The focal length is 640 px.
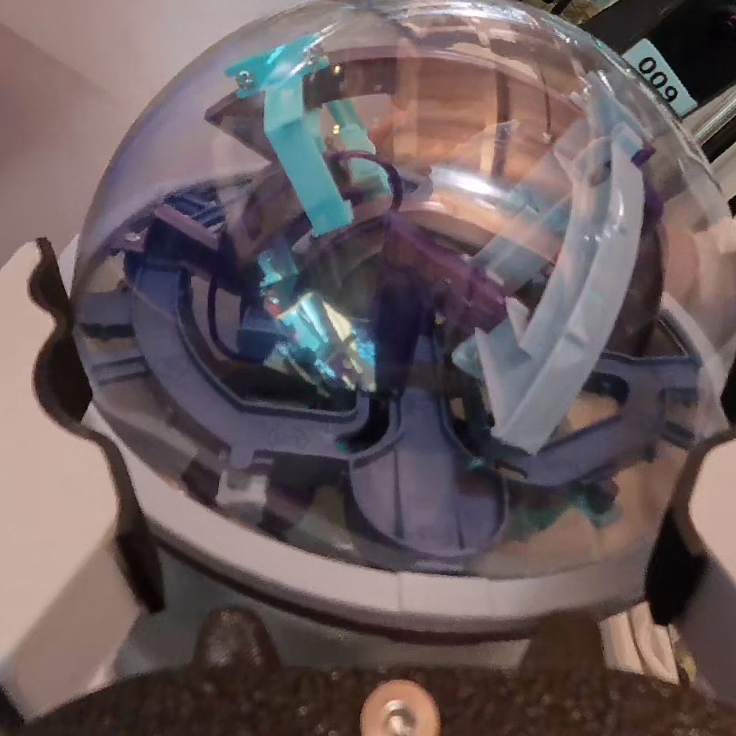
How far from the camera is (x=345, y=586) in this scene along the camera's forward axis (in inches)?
4.34

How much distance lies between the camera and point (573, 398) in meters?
0.11

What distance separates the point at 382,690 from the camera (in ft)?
0.18

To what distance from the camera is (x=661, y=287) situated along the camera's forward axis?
0.12 metres

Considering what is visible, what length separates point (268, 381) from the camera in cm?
11.6

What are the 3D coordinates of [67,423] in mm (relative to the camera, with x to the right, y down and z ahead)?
(-38, 6, 86)

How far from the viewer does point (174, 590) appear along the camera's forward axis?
17.6cm

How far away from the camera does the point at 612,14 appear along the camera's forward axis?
2.034 feet

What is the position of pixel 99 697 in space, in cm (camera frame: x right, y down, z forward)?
(-2.2, 2.6, 5.8)

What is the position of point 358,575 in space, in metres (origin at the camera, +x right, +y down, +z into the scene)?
(-0.001, 0.033, 0.111)

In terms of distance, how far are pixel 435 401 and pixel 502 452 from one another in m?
0.01

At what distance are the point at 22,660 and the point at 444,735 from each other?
38 millimetres

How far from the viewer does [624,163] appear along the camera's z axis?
0.380 feet

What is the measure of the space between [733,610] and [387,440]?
60mm

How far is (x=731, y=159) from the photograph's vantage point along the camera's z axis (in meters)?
3.24
